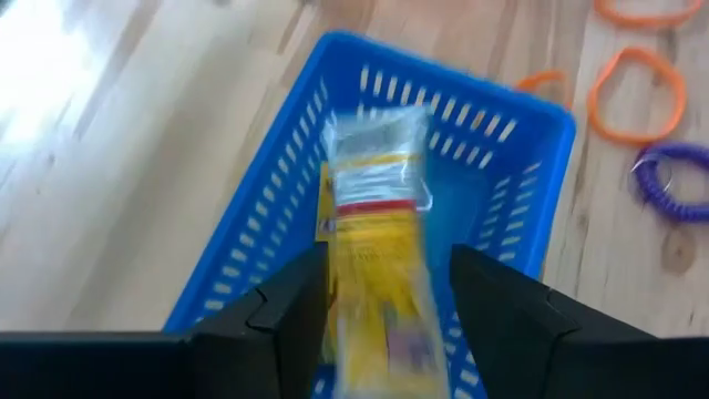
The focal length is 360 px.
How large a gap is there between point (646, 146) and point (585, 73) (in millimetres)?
55

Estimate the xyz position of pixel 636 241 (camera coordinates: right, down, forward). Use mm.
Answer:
(148, 21, 188)

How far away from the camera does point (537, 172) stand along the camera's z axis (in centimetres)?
14.8

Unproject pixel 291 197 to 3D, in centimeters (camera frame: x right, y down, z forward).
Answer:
(-3.2, -0.2, 17.6)

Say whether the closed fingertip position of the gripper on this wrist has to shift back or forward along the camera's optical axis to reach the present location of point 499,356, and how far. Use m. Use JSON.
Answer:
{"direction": "back", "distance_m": 0.032}

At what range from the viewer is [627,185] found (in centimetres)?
19.6

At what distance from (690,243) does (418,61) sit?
0.174 m

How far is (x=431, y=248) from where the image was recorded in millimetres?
186

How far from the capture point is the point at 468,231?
187 millimetres

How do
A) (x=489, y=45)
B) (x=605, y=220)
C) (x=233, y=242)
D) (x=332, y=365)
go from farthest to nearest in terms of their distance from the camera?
(x=489, y=45) → (x=605, y=220) → (x=332, y=365) → (x=233, y=242)

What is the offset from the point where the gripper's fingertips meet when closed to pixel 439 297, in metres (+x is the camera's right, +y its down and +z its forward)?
(0.031, 0.029, 0.070)

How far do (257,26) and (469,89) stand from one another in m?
0.149

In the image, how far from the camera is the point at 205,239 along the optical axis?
0.189 metres

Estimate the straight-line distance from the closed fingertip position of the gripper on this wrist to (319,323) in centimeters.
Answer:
3.0

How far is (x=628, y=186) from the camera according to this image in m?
0.196

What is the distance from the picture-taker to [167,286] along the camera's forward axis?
0.182m

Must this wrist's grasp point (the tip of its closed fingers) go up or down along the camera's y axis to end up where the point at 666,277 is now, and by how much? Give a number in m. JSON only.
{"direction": "down", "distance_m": 0.020}

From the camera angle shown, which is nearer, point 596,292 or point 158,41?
point 596,292

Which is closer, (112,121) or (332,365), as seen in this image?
(332,365)

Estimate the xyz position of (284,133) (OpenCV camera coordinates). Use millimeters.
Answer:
(-30, -28, 148)

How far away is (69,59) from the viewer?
0.723 ft

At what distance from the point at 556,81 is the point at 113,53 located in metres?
0.273

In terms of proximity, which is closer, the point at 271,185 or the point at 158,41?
the point at 271,185

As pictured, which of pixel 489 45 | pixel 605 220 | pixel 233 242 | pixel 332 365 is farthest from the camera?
pixel 489 45

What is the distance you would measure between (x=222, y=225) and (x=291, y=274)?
0.062m

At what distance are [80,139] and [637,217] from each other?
0.315 metres

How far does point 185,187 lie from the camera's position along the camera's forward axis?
197 mm
